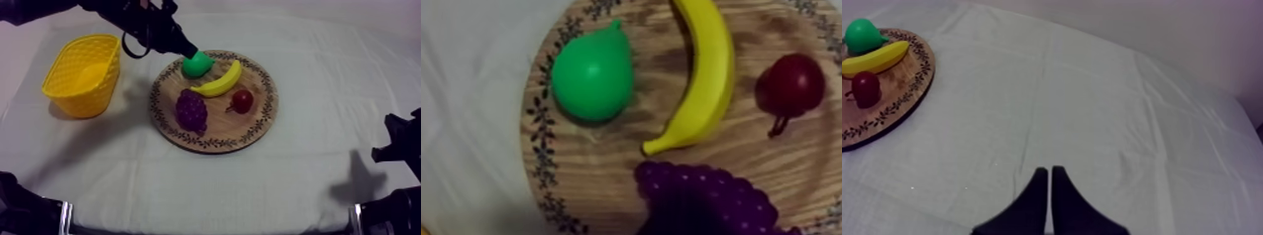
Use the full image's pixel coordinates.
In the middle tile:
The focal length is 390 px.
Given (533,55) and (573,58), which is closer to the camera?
(573,58)

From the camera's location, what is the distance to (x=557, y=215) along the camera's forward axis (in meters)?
0.329

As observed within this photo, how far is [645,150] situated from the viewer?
0.324 m

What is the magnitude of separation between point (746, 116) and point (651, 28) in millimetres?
118

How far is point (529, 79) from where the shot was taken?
353 mm

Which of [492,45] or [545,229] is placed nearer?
[545,229]

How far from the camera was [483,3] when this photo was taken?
389 mm

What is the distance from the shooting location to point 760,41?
13.45 inches

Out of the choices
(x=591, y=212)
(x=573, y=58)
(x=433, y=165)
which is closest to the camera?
(x=573, y=58)

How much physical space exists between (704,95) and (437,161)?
0.884 ft

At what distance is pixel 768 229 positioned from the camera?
0.270 m

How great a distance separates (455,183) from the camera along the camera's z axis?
355mm

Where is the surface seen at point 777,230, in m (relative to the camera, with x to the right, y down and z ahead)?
(0.122, 0.096, 0.304)

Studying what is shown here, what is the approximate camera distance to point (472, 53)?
14.91 inches

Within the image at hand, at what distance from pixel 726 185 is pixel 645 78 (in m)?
0.124

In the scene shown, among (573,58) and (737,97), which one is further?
(737,97)

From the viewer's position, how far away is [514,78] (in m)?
0.367

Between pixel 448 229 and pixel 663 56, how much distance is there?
269 millimetres

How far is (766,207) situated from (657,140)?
10.4cm

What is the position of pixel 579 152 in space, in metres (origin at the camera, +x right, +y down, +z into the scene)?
(-0.045, 0.030, 0.341)

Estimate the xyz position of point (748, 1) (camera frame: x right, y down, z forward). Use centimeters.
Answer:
(10.8, -11.0, 34.4)

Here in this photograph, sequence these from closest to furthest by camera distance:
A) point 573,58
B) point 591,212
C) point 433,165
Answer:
point 573,58 → point 591,212 → point 433,165

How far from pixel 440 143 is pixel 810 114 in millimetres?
358
